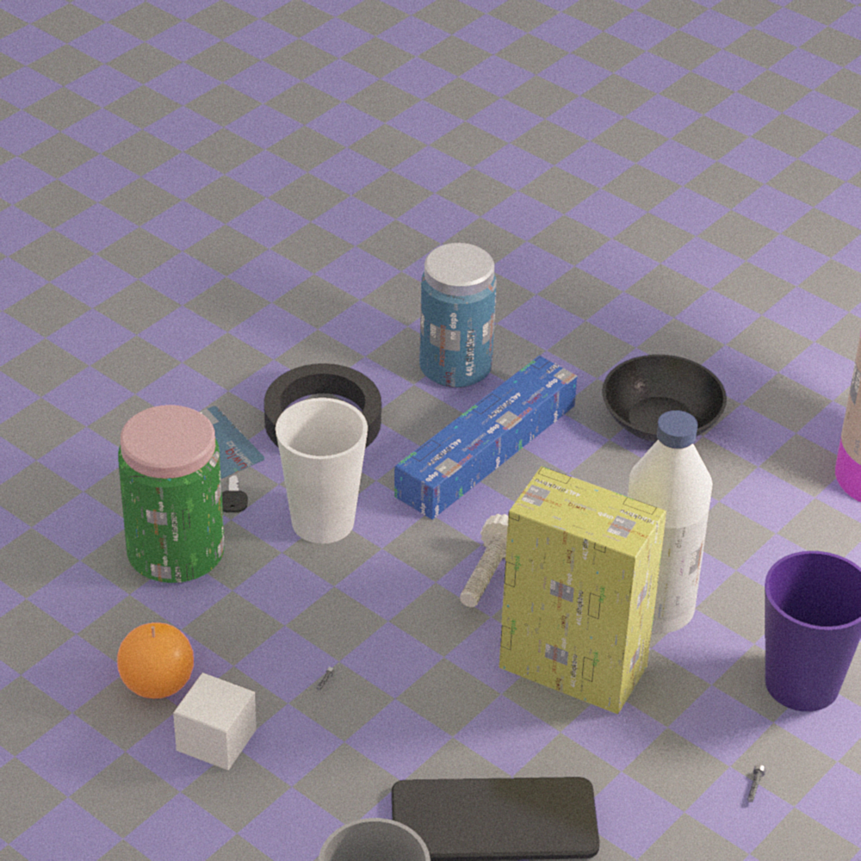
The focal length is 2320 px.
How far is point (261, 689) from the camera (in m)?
1.837
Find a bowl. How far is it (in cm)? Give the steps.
Position in the image: (661, 393)
Edge pixels: (605, 405), (723, 388)
Span in the image = √((723 - 605)² + (405 - 388)²) = 119 px
True span ≈ 10.7 cm
Distance from the camera = focal length × true span / span in the image = 2320 × 10.7 / 119 = 208.6 cm
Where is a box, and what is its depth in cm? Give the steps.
Position in the image: (579, 588)
Edge pixels: (505, 581), (654, 599)
Span in the image = √((654 - 505)² + (599 - 581)²) = 150 px
True span ≈ 11.6 cm
Distance from the camera = focal length × true span / span in the image = 2320 × 11.6 / 150 = 179.4 cm
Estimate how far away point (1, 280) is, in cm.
221.9
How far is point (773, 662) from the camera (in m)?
1.812
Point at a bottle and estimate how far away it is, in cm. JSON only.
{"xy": [686, 509], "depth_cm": 180.1}
